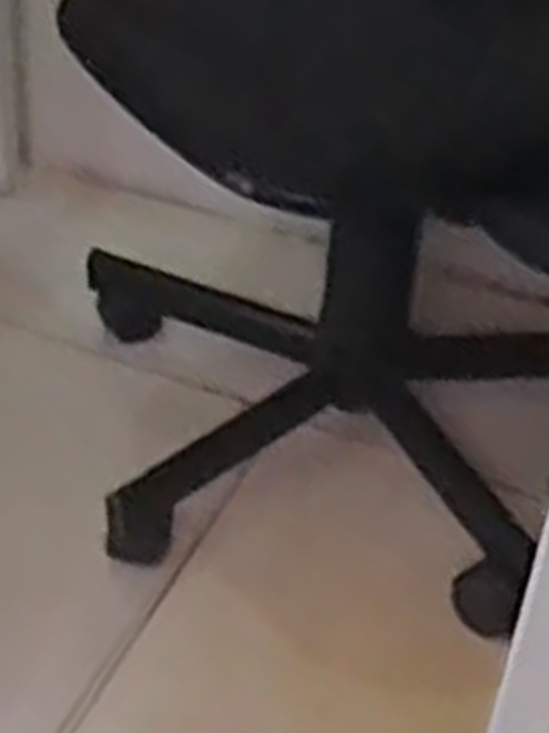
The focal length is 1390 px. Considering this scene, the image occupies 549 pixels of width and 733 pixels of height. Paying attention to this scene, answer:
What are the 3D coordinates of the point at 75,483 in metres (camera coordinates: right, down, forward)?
(-0.168, 0.099, 1.164)

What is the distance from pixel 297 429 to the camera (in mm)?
1134

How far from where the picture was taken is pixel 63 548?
112.5cm

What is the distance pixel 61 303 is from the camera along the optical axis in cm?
127.1

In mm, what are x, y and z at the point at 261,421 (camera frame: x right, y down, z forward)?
(-11, 45, 1132)

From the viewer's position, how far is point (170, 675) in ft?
3.378

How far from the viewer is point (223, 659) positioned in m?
1.044

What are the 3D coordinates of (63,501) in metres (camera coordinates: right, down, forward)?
(-0.177, 0.114, 1.155)

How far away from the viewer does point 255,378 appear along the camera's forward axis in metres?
1.273

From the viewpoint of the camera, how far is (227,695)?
3.348 feet

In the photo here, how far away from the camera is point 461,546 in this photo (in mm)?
1086

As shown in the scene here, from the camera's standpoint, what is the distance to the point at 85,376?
1219 millimetres
